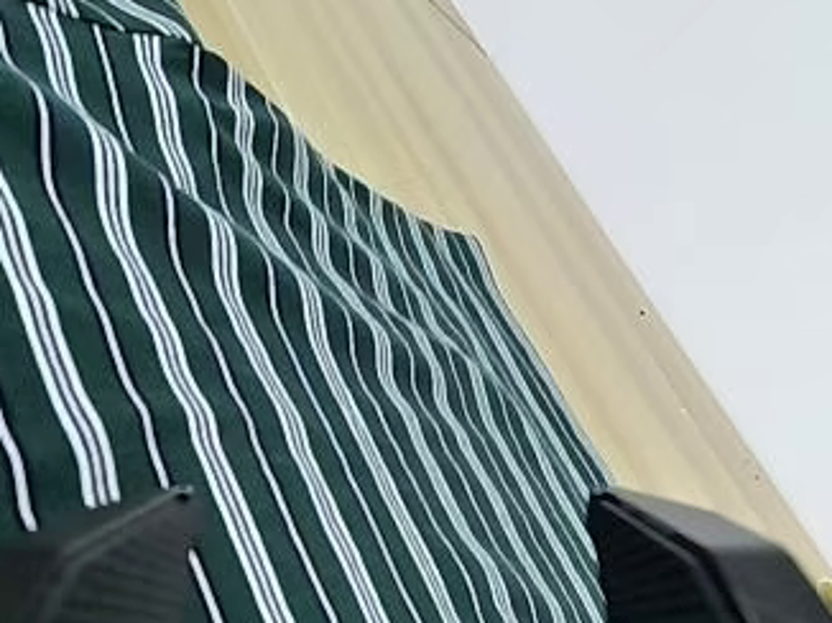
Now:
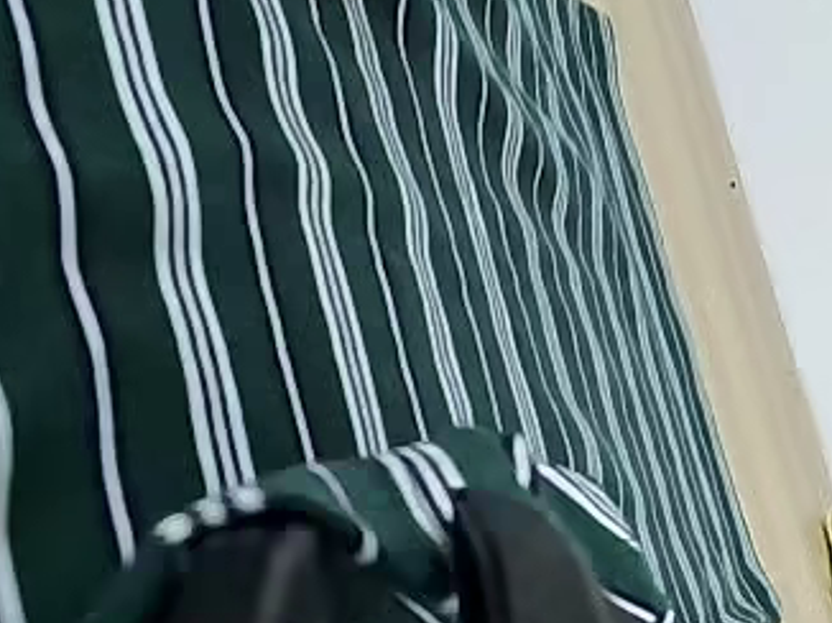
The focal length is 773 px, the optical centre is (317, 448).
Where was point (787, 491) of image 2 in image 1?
hidden
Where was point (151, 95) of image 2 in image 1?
[76, 400]
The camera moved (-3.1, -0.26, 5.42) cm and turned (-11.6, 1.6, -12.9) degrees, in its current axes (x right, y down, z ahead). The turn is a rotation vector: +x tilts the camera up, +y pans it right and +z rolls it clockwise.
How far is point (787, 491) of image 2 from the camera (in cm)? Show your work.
Match in image 1: hidden, so can't triangulate
Estimated depth ≈ 54.7 cm
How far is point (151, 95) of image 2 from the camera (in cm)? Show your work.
Match in image 1: (76, 400)
Lens distortion: small
Corrected for the turn = (76, 400) rotated by (11.6, -1.6, 12.9) degrees = (78, 180)
Disparity in y = 180 - 95 = 85 px
Pixels from centre = 180 - 448 = -268 px
Depth = (focal length · move down - pixels from centre · move ahead) / disparity = (773 · (-0.26) - (-268) · 5.42) / 85 = (-200.98 - (-1452.56)) / 85 = 1251.58 / 85 = 14.7 cm
